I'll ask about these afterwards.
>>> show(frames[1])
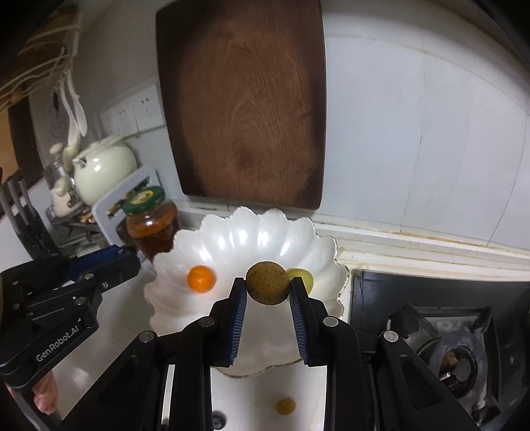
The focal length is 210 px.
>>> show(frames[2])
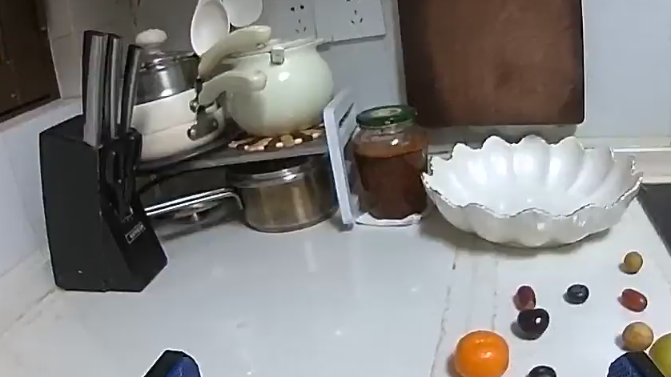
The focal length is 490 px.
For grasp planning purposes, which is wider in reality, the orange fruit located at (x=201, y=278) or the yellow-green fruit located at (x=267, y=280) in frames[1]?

the orange fruit

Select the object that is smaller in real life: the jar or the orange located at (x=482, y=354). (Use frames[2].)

the orange

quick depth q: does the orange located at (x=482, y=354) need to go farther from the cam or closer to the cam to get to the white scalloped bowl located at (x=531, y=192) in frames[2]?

farther

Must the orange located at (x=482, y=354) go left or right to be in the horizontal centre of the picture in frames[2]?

left

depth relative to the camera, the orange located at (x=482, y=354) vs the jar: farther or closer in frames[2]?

closer

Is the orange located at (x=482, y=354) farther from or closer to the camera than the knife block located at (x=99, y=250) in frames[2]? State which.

closer

